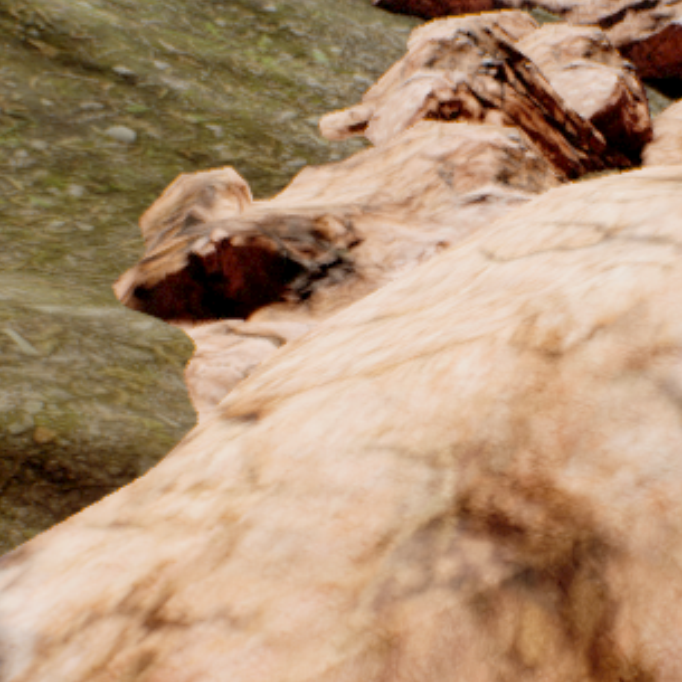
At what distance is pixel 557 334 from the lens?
431 cm

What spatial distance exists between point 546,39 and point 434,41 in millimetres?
17356

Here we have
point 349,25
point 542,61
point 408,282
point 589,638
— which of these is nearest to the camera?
point 589,638

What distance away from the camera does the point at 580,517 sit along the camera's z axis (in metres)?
3.25

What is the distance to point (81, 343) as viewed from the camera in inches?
817

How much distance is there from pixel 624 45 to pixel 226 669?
75.5 metres

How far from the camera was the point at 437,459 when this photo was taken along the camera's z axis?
13.3 feet

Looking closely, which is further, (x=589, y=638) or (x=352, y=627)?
(x=352, y=627)

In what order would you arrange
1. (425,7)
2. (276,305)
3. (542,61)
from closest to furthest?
(276,305) → (542,61) → (425,7)

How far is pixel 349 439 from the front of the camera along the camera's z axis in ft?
14.8

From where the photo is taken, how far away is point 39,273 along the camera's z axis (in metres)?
25.8

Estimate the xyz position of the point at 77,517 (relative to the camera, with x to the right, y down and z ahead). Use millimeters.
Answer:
(-1654, 1162, 5058)

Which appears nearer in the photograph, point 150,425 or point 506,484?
point 506,484

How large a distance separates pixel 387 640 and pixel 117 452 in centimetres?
1531

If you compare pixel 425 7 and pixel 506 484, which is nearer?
pixel 506 484

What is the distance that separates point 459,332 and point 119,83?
38668mm

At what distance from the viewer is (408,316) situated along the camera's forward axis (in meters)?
6.18

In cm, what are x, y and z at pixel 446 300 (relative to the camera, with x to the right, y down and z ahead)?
(92, -34, 606)

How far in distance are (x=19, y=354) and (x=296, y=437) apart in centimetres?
1618

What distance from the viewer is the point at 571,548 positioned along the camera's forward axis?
3.15 meters

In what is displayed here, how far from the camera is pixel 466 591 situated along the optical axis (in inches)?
126

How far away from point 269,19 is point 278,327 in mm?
40513

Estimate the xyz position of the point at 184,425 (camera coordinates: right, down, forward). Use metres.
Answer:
(-3.82, 2.22, 19.52)
